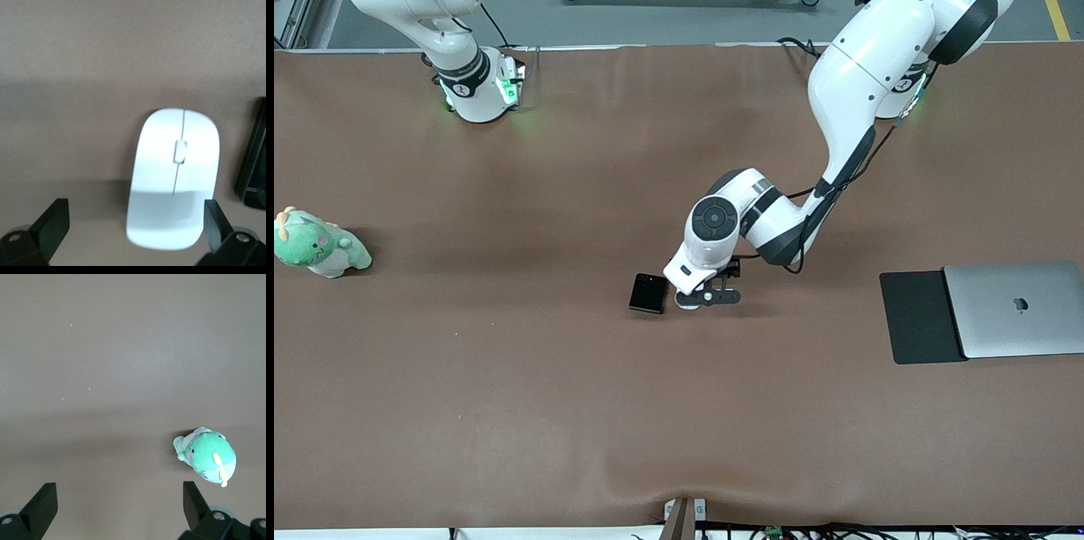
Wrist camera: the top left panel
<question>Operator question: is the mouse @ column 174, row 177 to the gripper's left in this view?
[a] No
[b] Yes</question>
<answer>a</answer>
